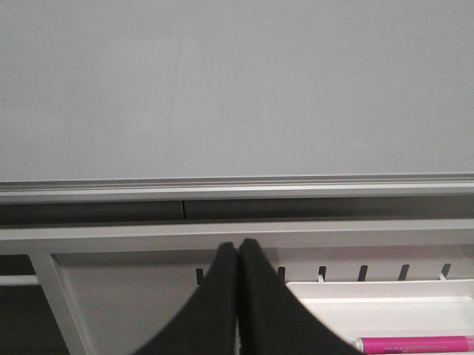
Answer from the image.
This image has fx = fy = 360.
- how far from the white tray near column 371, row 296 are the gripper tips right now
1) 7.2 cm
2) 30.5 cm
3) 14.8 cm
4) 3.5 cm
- 2
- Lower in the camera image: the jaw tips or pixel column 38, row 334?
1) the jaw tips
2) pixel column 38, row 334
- 2
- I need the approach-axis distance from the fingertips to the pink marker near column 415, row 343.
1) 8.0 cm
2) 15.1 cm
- 2
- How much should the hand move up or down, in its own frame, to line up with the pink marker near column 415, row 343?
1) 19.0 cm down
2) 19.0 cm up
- 1
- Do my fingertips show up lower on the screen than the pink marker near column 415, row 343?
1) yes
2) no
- 2
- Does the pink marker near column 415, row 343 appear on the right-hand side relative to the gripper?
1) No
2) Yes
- 2
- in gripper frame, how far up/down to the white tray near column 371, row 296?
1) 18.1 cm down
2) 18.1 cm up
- 1
